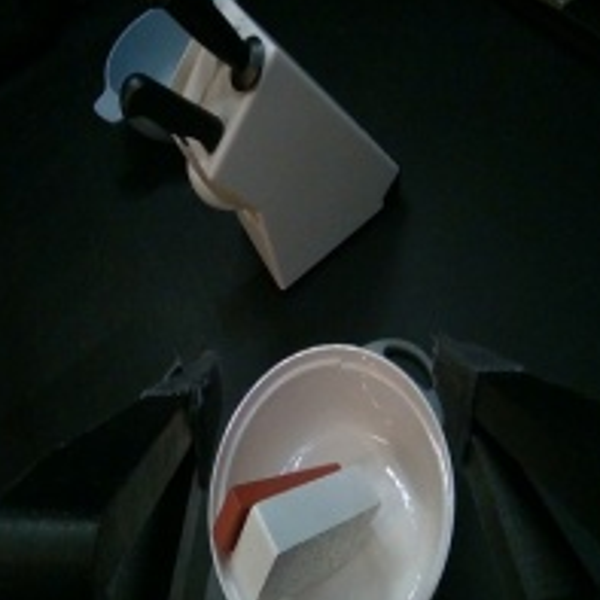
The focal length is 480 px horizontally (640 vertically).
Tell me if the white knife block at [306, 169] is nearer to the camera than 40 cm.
yes
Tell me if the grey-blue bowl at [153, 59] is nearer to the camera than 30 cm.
no
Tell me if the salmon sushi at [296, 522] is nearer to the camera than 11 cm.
no
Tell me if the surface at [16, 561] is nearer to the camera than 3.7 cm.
no
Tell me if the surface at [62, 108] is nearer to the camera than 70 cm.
yes
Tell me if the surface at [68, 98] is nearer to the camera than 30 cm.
no
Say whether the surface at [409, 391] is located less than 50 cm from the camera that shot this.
yes
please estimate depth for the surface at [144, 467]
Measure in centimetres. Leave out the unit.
8.8
